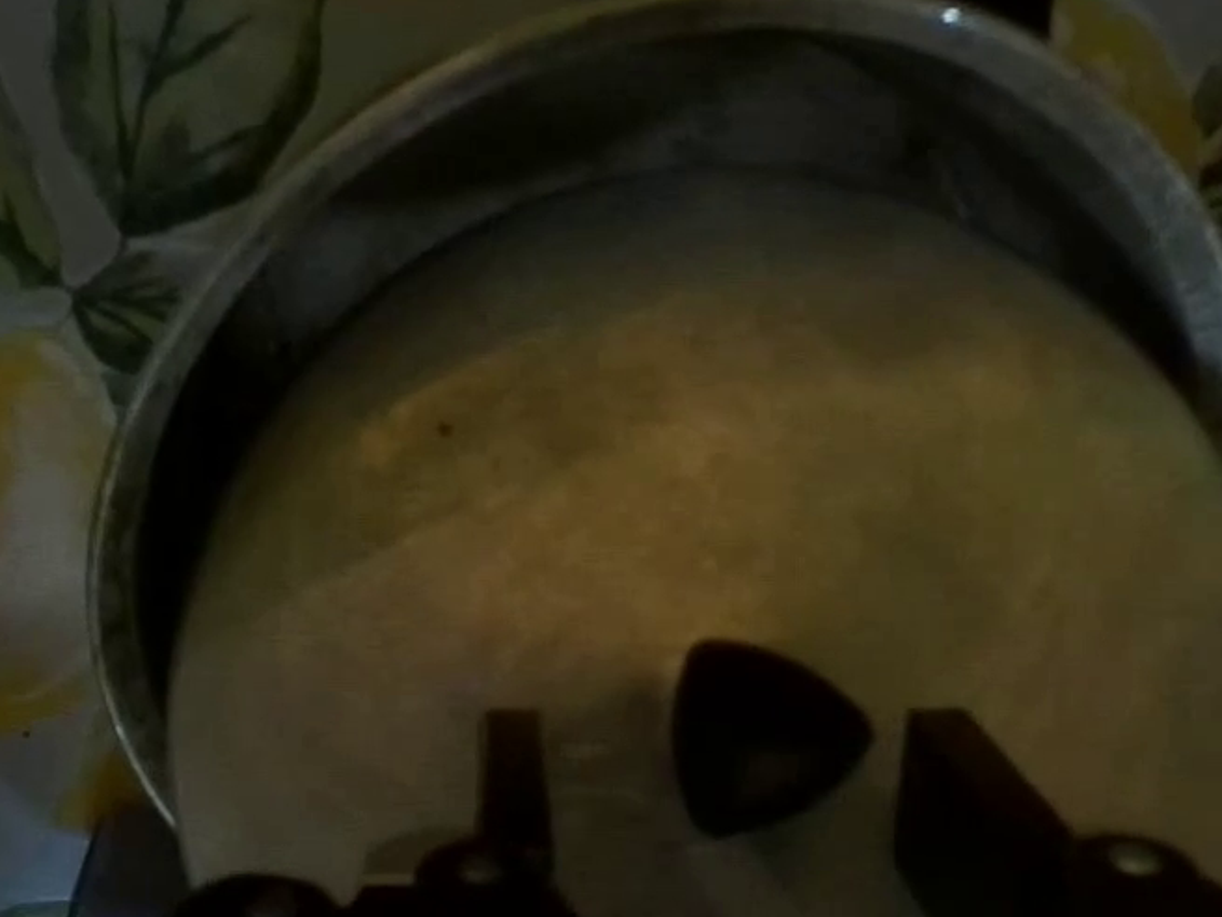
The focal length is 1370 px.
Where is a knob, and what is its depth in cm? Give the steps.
Pixel: (772, 739)
Endpoints: (673, 748), (857, 708)
Span in pixels = √((857 - 673)² + (748 - 708)²) = 188 px
Actual span ≈ 2.3 cm
Distance = focal length × actual span / span in pixels = 1370 × 2.3 / 188 = 16.8 cm
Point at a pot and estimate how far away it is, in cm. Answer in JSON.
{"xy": [759, 95], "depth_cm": 17.5}
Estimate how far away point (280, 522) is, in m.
0.183
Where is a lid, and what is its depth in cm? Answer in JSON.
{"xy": [740, 412], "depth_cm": 17.1}
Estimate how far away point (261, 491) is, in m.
0.187
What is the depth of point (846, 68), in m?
0.170
